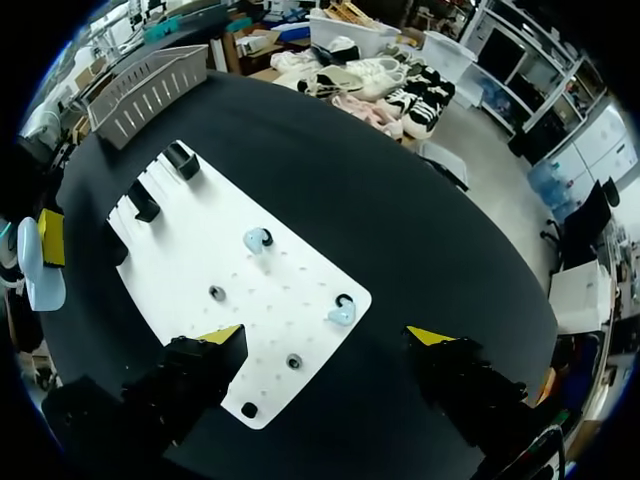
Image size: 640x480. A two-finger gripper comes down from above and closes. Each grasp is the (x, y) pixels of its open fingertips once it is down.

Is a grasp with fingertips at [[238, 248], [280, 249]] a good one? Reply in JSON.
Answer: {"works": true}

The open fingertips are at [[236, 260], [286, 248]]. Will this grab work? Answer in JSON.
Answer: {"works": true}

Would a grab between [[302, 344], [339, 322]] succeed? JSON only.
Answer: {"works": false, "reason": "finger_hits_object"}

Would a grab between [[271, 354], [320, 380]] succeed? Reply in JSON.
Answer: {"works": false, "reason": "misses"}

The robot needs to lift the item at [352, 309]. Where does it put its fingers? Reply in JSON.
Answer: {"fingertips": [[320, 290], [357, 338]]}

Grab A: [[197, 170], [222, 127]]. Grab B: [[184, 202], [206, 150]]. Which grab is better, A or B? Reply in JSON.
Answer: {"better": "B", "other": "finger_hits_object"}

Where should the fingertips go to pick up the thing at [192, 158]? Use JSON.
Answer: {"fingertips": [[174, 198], [217, 154]]}

